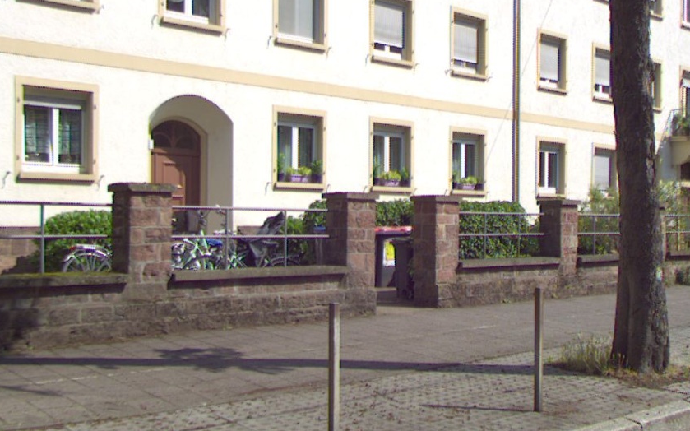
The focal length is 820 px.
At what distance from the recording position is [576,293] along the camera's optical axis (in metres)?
13.8

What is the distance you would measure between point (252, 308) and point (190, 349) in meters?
1.66

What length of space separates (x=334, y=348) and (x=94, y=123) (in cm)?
832

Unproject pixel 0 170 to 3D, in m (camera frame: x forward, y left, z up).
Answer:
(13.70, 5.76, 0.71)

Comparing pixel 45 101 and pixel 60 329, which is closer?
pixel 60 329

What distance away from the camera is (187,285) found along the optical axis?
9195mm

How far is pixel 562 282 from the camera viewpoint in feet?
44.7

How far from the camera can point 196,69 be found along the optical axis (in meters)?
16.0

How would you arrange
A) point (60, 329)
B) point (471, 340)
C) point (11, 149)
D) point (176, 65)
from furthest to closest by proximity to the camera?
point (176, 65)
point (11, 149)
point (471, 340)
point (60, 329)

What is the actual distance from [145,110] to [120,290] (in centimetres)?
732

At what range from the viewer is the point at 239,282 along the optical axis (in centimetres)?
959

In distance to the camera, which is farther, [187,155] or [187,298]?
[187,155]

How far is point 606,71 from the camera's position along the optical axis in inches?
1003

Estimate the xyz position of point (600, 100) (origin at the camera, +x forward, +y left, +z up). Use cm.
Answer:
(2498, -785, 337)

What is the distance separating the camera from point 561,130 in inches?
931

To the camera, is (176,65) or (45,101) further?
(176,65)

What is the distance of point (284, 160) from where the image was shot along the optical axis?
1799 centimetres

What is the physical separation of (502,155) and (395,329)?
43.3 ft

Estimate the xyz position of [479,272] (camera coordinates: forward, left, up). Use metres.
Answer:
(12.42, -2.05, -0.84)

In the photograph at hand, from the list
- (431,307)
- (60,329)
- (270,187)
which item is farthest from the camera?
(270,187)

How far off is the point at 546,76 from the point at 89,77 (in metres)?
13.9

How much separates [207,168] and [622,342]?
10.9 metres

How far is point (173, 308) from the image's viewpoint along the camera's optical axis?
29.6 ft
